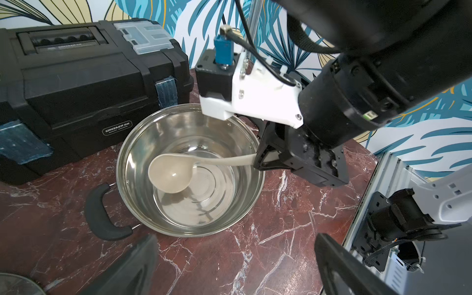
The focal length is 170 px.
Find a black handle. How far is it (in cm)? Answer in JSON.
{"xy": [104, 228], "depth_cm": 21.1}
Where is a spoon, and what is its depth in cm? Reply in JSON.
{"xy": [171, 167], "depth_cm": 33.8}
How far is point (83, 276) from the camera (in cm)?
27.5
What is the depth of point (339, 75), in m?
0.113
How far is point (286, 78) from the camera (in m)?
0.135
